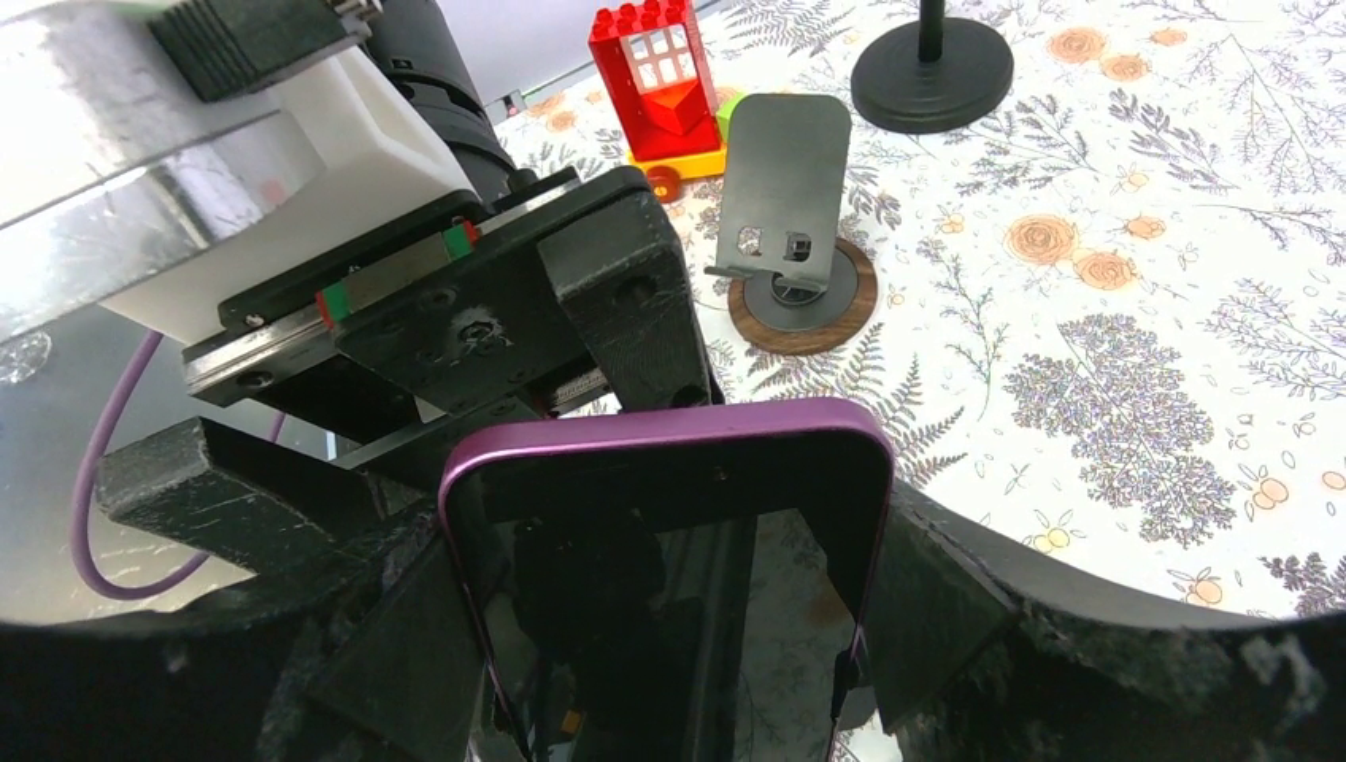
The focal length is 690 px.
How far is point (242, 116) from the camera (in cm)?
7.3
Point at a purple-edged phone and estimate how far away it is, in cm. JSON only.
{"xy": [632, 519], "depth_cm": 10.5}
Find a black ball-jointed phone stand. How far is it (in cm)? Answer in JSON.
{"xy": [932, 75], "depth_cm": 48.3}
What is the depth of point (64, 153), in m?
0.062
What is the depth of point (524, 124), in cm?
62.3
